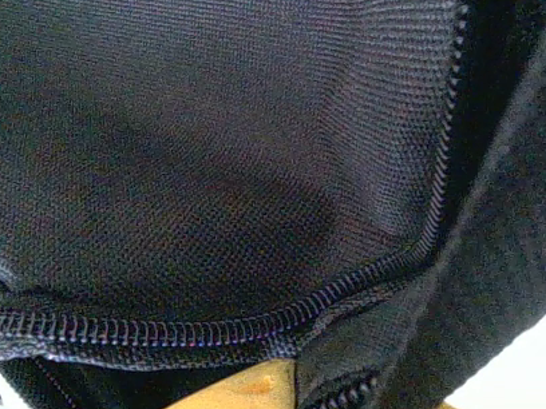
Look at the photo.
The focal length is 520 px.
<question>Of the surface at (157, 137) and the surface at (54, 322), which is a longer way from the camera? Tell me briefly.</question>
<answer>The surface at (157, 137), by depth.</answer>
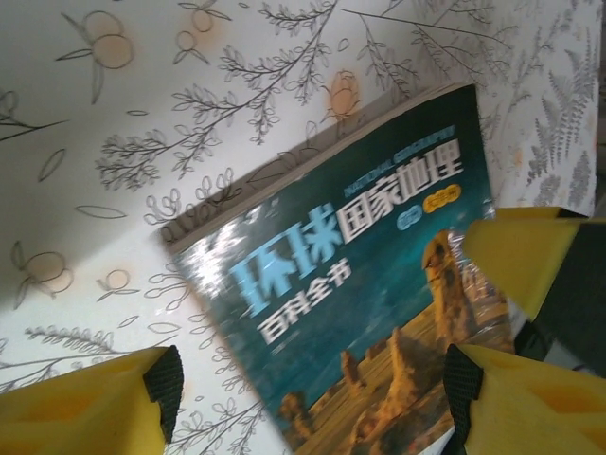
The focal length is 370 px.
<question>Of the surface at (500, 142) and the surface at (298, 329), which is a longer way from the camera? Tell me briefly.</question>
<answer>The surface at (500, 142), by depth.</answer>
